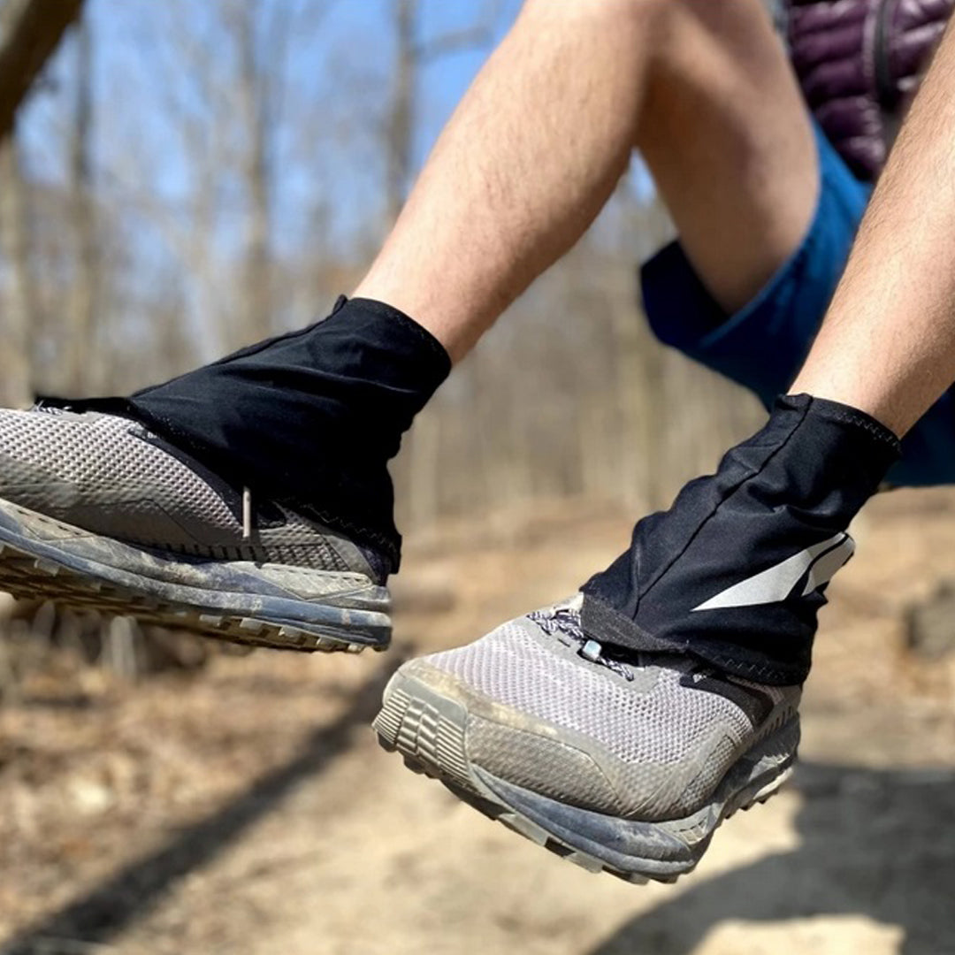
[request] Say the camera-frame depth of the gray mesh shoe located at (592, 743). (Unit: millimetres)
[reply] 843 mm.
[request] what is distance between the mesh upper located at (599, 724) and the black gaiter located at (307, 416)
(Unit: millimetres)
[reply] 241 mm.
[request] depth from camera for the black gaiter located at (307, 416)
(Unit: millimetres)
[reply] 926 mm.
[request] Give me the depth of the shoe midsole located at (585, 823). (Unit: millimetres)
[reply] 847 mm.
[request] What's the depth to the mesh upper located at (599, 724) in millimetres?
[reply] 848 mm.
